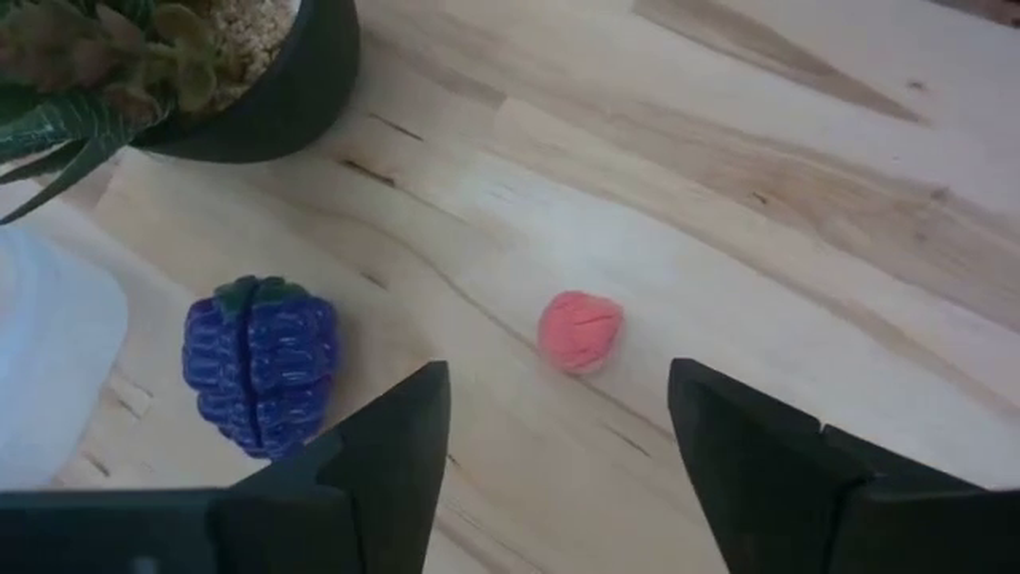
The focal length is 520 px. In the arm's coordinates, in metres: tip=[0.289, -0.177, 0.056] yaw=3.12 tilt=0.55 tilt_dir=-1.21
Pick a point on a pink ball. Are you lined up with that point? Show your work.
Pink ball: at (582, 318)
Going straight down, the gripper lands at: (587, 374)
Error right in the image ≈ -0.001 m
Error up in the image ≈ 0.017 m
Image right, in the arm's axes = (cos(yaw), sin(yaw)) = (cos(3.12), sin(3.12)) = (-1.000, 0.022)
Image up, in the arm's axes = (-sin(yaw), cos(yaw)) = (-0.022, -1.000)
Move = error right × image right + error up × image up = -0.001 × (-1.000, 0.022) + 0.017 × (-0.022, -1.000) = (0.001, -0.017) m
Target = tip + move = (0.289, -0.177) + (0.001, -0.017) = (0.290, -0.194) m
Length of the move = √(0.001² + (-0.017)²) = 0.017 m
Lined up (within 0.02 m)? 0.017 < 0.02, so yes
